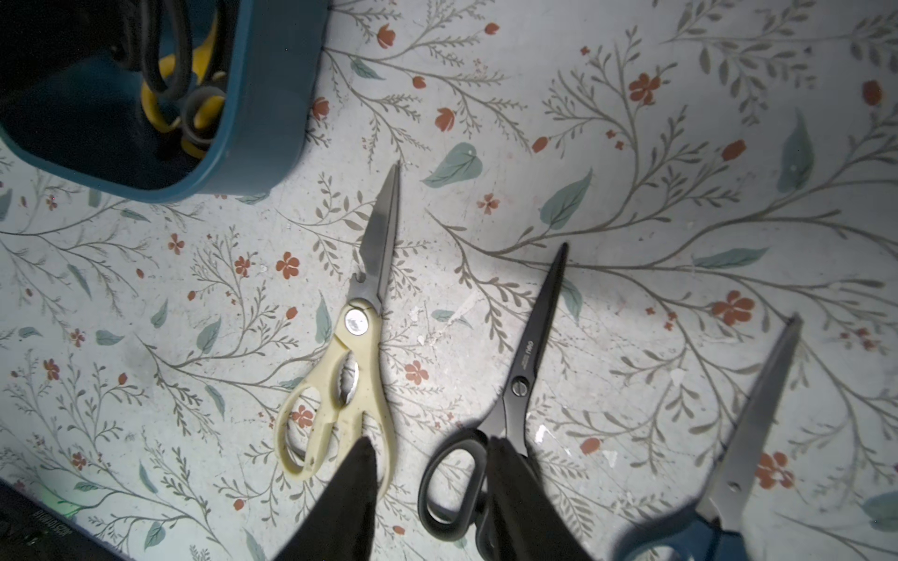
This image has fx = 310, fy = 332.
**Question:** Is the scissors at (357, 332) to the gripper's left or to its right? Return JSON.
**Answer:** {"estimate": "left"}

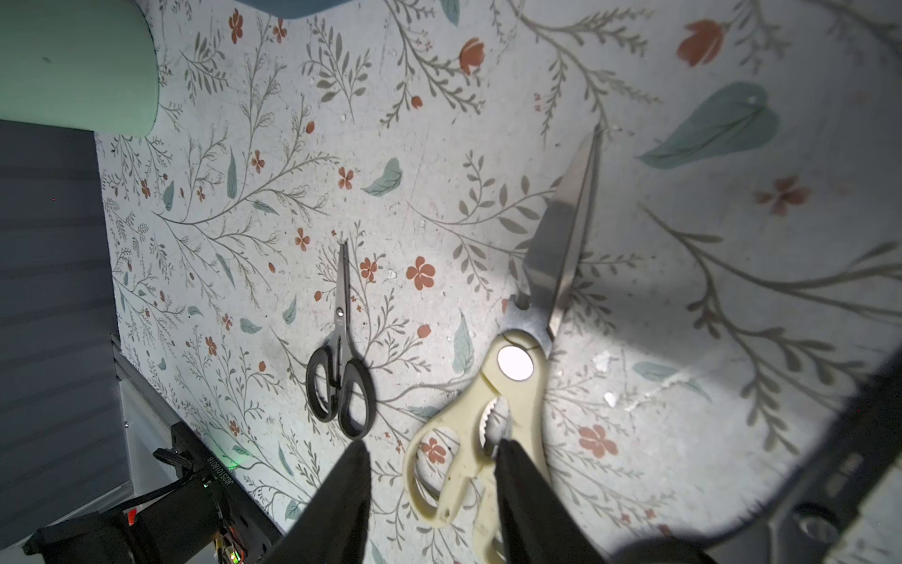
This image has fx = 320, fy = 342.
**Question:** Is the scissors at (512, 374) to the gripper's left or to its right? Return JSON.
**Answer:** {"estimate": "right"}

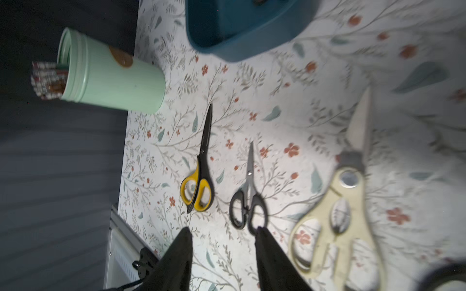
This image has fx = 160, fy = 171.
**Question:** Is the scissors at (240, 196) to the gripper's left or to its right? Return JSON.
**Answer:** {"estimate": "right"}

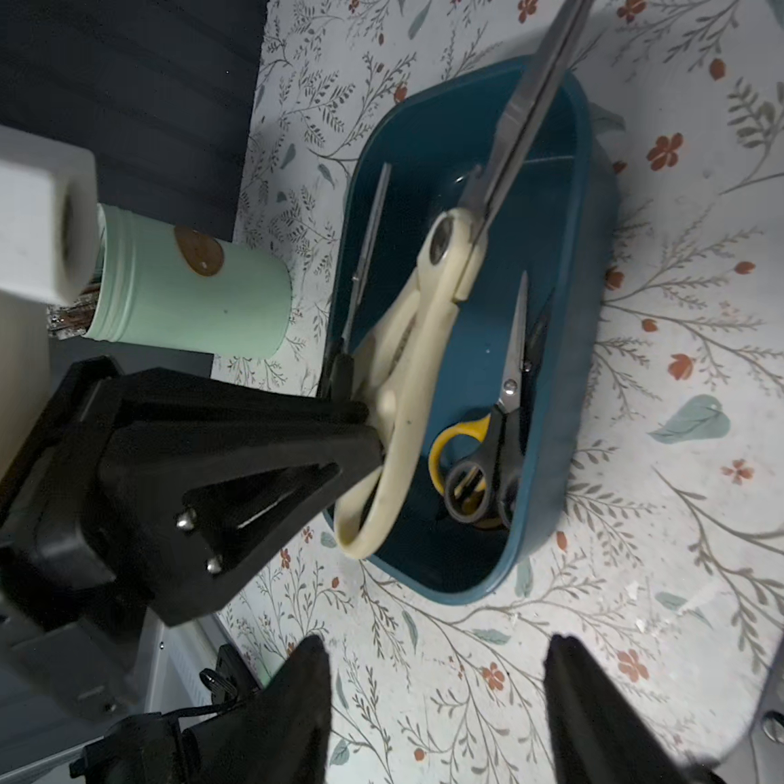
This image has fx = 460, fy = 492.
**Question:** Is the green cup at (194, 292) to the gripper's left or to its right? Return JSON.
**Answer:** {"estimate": "left"}

